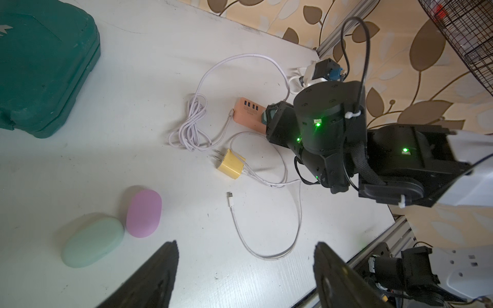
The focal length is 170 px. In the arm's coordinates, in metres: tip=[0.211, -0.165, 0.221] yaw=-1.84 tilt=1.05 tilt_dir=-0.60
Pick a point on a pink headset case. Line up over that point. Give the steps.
Pink headset case: pixel (144, 213)
Spot straight below the gripper: (176, 251)
Gap right in the picture: about -0.053 m
Gap up in the picture: about 0.043 m
Picture right, in the arm's axes = (cos(yaw), sin(yaw)) = (cos(-1.84), sin(-1.84)) = (-0.266, -0.964)
Picture up, in the arm's axes = (-sin(yaw), cos(yaw)) = (0.964, -0.266)
Move = gap right * picture right + gap up * picture up = -0.053 * (-0.266, -0.964) + 0.043 * (0.964, -0.266) = (0.056, 0.040) m
Goal = tip + move = (0.211, -0.165) + (0.056, 0.040) = (0.267, -0.125) m
Length of the move = sqrt(0.056^2 + 0.040^2) = 0.069 m
Lined up before moving (within 0.02 m)? 0.069 >= 0.02, so no
